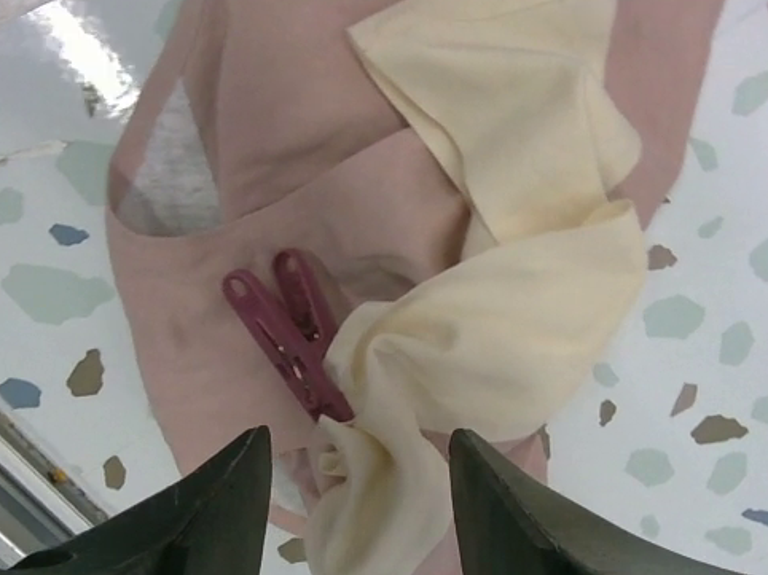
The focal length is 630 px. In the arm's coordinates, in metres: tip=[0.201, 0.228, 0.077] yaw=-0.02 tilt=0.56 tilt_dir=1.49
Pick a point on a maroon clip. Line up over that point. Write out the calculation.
Maroon clip: at (293, 327)
Going straight down, the gripper lands at: (356, 401)
Error right in the image ≈ -0.017 m
Error up in the image ≈ 0.019 m
Image right, in the arm's axes = (cos(yaw), sin(yaw)) = (cos(-0.02), sin(-0.02)) = (1.000, -0.020)
Image up, in the arm's axes = (-sin(yaw), cos(yaw)) = (0.020, 1.000)
Move = error right × image right + error up × image up = -0.017 × (1.000, -0.020) + 0.019 × (0.020, 1.000) = (-0.017, 0.019) m
New position = tip + move = (0.201, 0.228) + (-0.017, 0.019) = (0.184, 0.247) m
Distance to move = √((-0.017)² + 0.019²) = 0.025 m
Lined up to begin with (within 0.02 m)? 0.025 ≥ 0.02, so no
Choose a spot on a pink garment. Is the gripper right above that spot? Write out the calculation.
Pink garment: at (322, 171)
Going straight down, the gripper lands at: (356, 401)
Error right in the image ≈ -0.009 m
Error up in the image ≈ 0.062 m
Image right, in the arm's axes = (cos(yaw), sin(yaw)) = (cos(-0.02), sin(-0.02)) = (1.000, -0.020)
Image up, in the arm's axes = (-sin(yaw), cos(yaw)) = (0.020, 1.000)
Move = error right × image right + error up × image up = -0.009 × (1.000, -0.020) + 0.062 × (0.020, 1.000) = (-0.008, 0.062) m
New position = tip + move = (0.201, 0.228) + (-0.008, 0.062) = (0.193, 0.290) m
Distance to move = √((-0.008)² + 0.062²) = 0.063 m
Lined up (within 0.02 m)? 0.063 ≥ 0.02, so no
